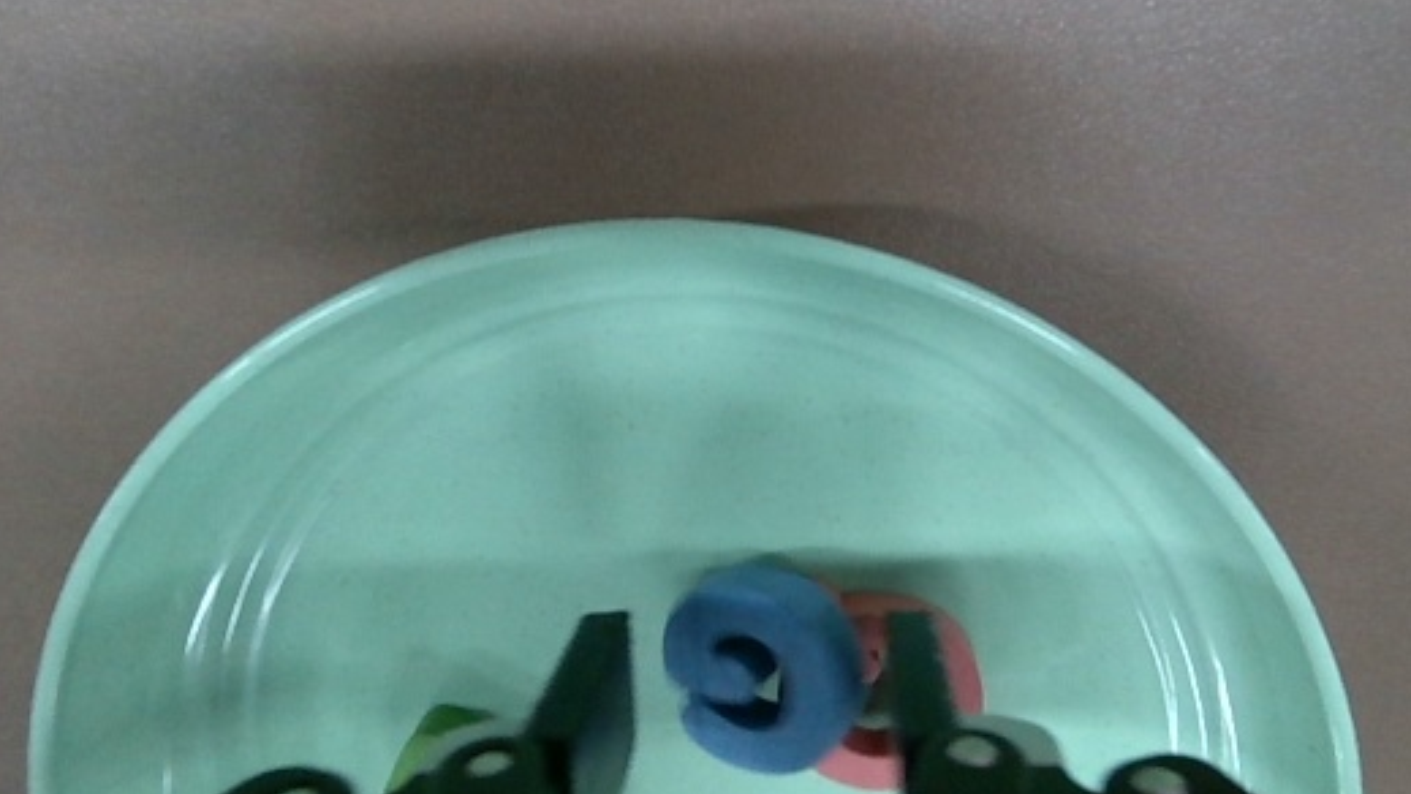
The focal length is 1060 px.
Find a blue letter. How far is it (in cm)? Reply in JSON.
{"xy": [757, 667], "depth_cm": 15.4}
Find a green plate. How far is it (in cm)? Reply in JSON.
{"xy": [357, 414], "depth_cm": 15.9}
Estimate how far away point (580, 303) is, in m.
0.154
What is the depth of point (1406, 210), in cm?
15.7
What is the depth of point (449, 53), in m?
0.157
